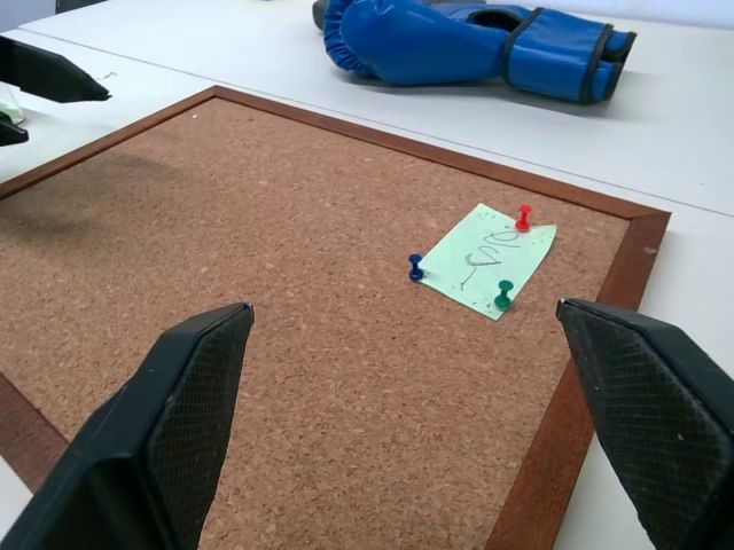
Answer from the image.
Prompt: camera to pixel (412,477) distance pls
Use inches.
Response: 6.4 inches

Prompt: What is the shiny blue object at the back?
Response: A boxing glove

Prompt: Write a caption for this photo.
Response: A gripper hovers over a framed corkboard with a pinned paper note on a white table.

Prompt: Less than 7 inches between the lens and the green note at (487,261)?
Response: No

Prompt: Identify whichever of pixel (438,379) and pixel (182,182) lies farther from the camera.
Response: Pixel (182,182)

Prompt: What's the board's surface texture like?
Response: It has a speckled, grainy brown cork texture.

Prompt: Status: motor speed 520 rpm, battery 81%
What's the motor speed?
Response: 520 rpm

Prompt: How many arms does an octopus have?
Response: An octopus has eight arms.

Prompt: Estimate how far from the lens pixel (114,244) is. Use inches.
Response: 10.3 inches

